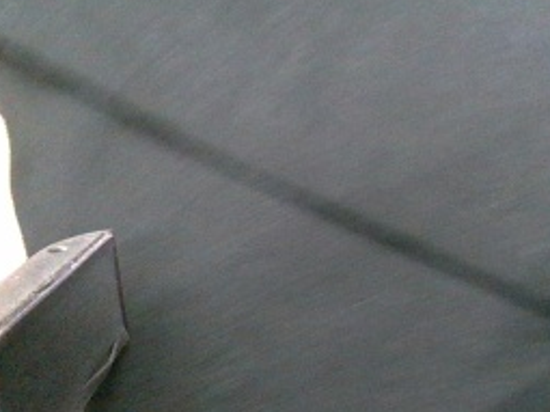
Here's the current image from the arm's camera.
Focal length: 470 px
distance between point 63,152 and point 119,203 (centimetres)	2.0
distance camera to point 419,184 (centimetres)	11.0
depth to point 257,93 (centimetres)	12.3
